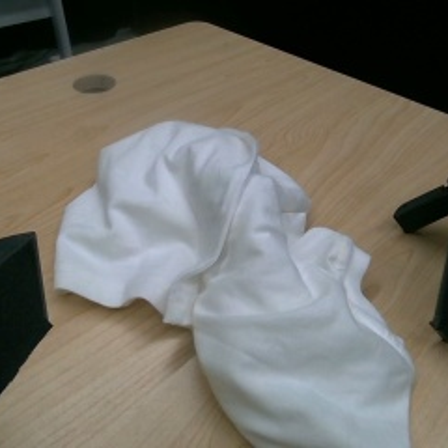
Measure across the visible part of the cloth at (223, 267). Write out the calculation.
Physical span ≈ 25.5 cm
Edges: (97, 166), (407, 415)
Span in the image = √((407 − 97)² + (415 − 166)²) = 398 px
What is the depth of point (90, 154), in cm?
37.4
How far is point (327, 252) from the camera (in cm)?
25.5
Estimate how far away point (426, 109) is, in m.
0.460
